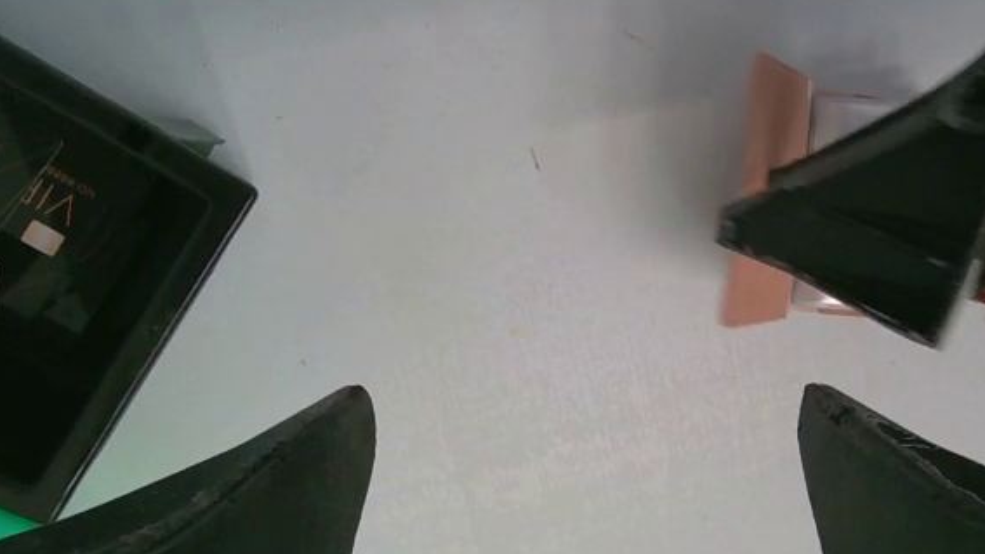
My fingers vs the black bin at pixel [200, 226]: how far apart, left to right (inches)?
Around 4.4 in to the left.
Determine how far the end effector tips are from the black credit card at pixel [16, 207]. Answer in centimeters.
It's 22.6 cm.
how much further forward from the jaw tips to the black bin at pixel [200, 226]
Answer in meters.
It's 0.077 m.
